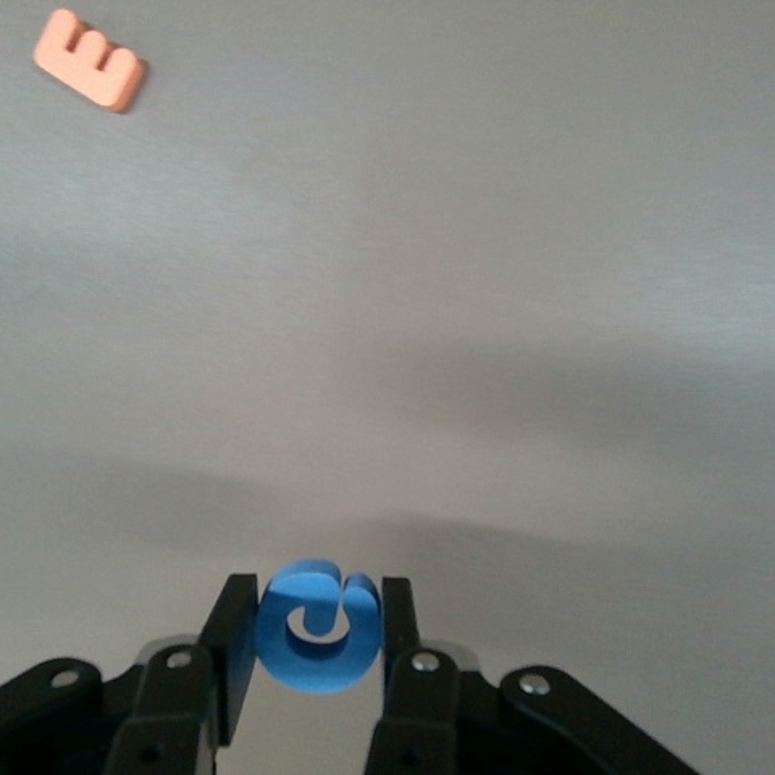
If I want a cropped picture showing the curled blue letter located at 317,669 without the orange letter located at 70,52, should I cut from the left or right side?

Left

A caption banner slides in from one edge of the photo. From which edge, top or bottom, must it come to cover the orange letter located at 70,52 before the curled blue letter located at 317,669?

Top

Seen by the camera, which item is not farther right, the curled blue letter located at 317,669 or the orange letter located at 70,52?

The orange letter

